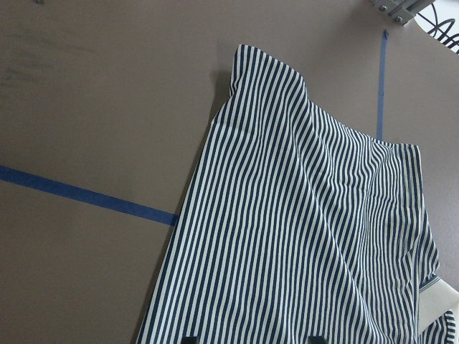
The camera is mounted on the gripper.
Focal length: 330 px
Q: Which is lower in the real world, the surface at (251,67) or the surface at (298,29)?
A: The surface at (298,29)
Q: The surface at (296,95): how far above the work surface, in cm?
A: 3.1 centimetres
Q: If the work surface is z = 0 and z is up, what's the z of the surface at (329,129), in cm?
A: 1.8 centimetres
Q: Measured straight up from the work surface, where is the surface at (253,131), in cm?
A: 1.7 centimetres
